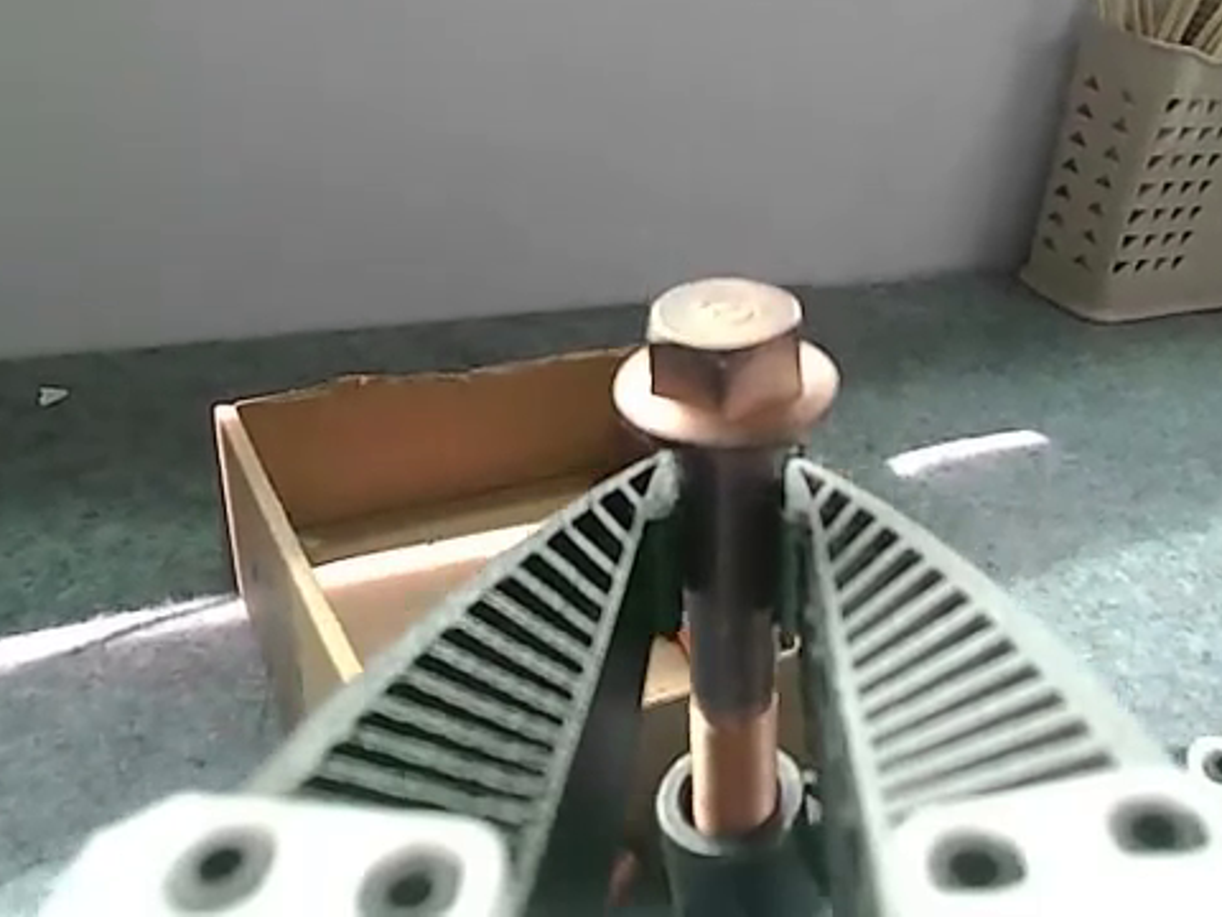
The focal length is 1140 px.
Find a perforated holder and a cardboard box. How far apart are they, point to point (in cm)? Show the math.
Perforated holder: at (1174, 146), depth ≈ 62.6 cm
Cardboard box: at (372, 490), depth ≈ 37.1 cm
Offset in the image plane ≈ 37.8 cm
Depth offset = 62.6 - 37.1 = 25.5 cm
Distance = √(offset in the image plane² + depth offset²) = √(37.8² + 25.5²) = 45.6 cm
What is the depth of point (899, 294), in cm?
63.5
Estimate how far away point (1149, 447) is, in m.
0.52
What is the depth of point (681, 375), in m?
0.11
